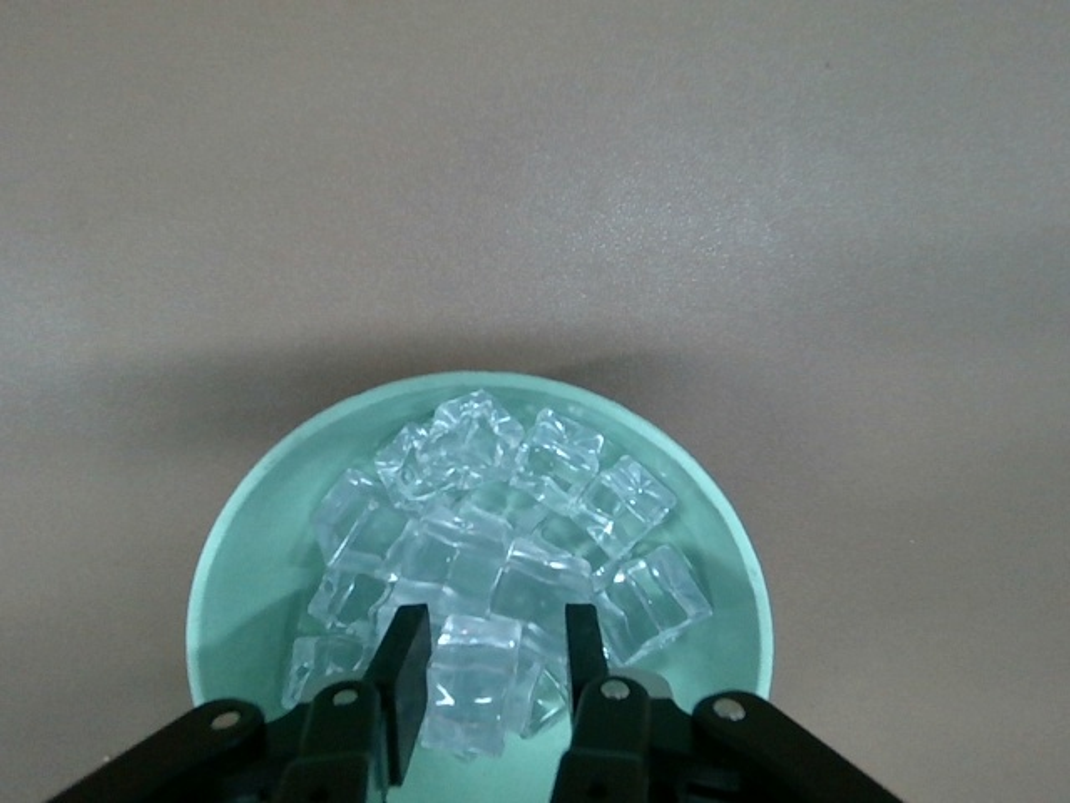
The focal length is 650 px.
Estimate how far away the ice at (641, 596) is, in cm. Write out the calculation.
Actual size ≈ 2.4 cm
Opposite edges: (624, 565), (666, 642)
Size in the image = sqrt((666 - 624)^2 + (642 - 565)^2) = 88 px
Depth = focal length * actual size / size in the image = 650 * 2.4 / 88 = 17.7 cm
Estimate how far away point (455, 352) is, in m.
0.191
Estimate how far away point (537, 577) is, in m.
0.172
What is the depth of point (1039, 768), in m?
0.208
